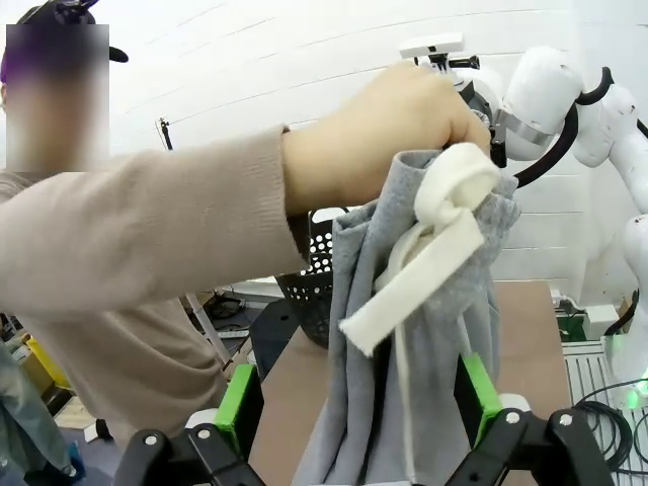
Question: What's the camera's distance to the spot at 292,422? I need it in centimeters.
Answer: Around 60.1 cm.

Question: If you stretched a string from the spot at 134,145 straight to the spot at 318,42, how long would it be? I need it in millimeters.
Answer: Around 1526 mm.

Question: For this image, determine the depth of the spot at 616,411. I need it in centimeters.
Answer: Around 53.6 cm.

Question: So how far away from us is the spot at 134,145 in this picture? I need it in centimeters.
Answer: Around 227.7 cm.

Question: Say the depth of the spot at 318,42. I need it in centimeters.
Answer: Around 152.2 cm.

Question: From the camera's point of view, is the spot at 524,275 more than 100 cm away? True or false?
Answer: True.

